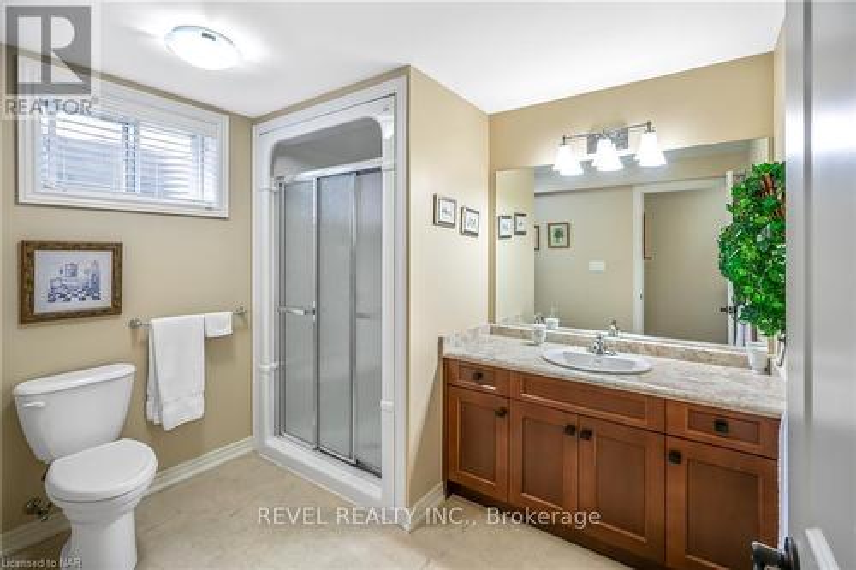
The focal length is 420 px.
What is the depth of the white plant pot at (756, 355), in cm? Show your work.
Edges: (758, 341), (758, 373)
Physical size ≈ 14.5 cm
Apparent size = 373 − 341 = 32 px
Distance = focal length × physical size ÷ apparent size = 420 × 14.5 ÷ 32 = 190.3 cm
